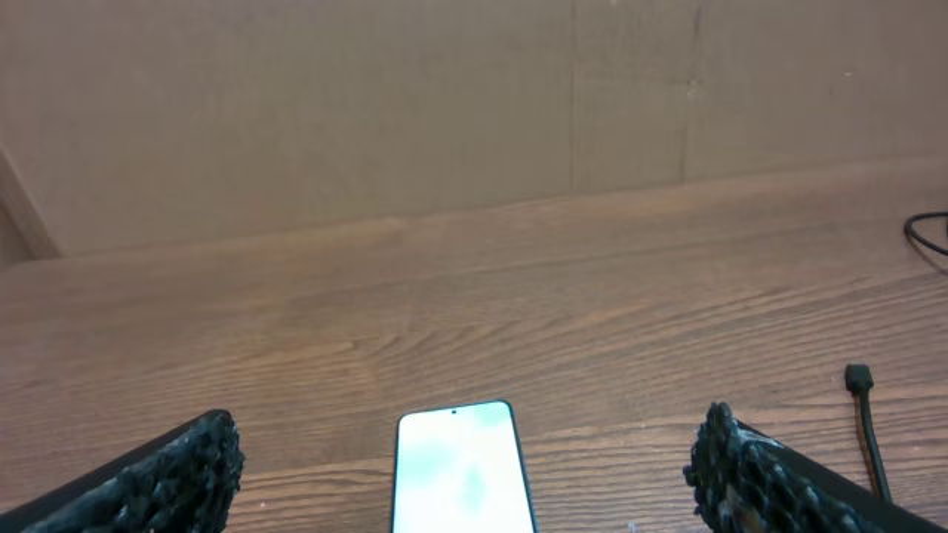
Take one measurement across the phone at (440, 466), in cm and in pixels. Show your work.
Real size: about 7.6 cm
Edge pixels: (396, 466), (523, 466)
Apparent size = 523 - 396 = 127 px
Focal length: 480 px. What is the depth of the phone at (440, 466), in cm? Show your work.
Distance = focal length * real size / apparent size = 480 * 7.6 / 127 = 28.7 cm
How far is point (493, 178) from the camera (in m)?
0.612
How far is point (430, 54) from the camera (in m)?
0.539
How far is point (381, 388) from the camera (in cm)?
35.2
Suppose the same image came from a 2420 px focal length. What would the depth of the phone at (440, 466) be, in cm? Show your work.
Distance = focal length * real size / apparent size = 2420 * 7.6 / 127 = 144.8 cm
